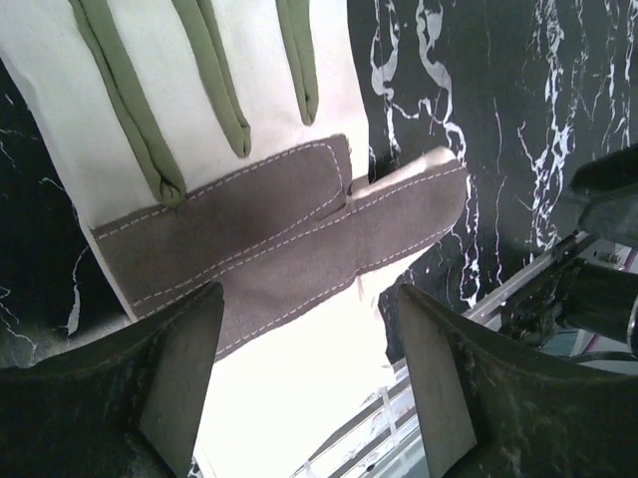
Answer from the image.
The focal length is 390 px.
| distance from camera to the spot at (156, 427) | 86 millimeters. |
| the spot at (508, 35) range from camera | 262 millimeters. |
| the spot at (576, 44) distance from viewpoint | 312 millimeters. |
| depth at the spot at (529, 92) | 289 millimeters. |
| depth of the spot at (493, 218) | 295 millimeters. |
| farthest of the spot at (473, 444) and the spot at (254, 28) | The spot at (254, 28). |
